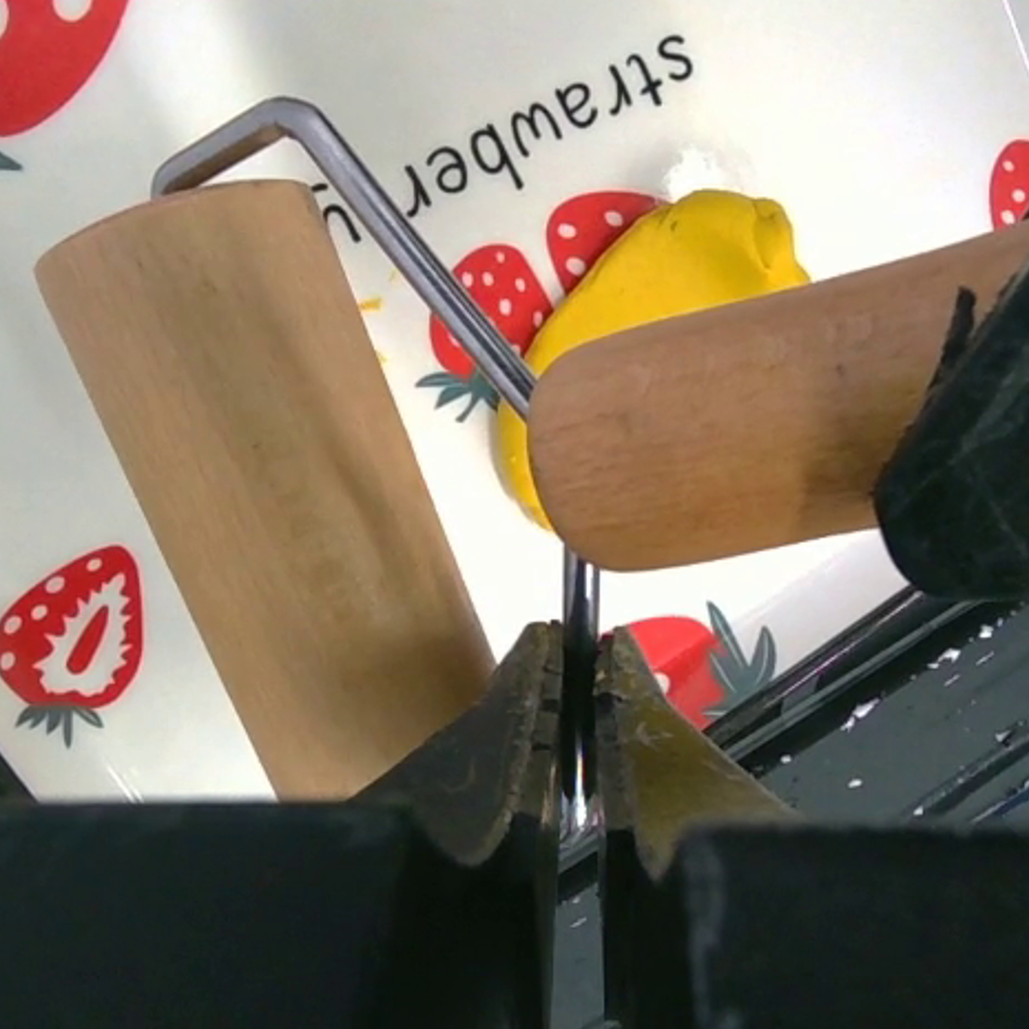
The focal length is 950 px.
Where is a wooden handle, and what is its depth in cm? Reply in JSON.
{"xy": [198, 295], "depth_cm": 11.8}
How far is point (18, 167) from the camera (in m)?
0.201
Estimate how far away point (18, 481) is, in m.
0.208
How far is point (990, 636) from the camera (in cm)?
30.5
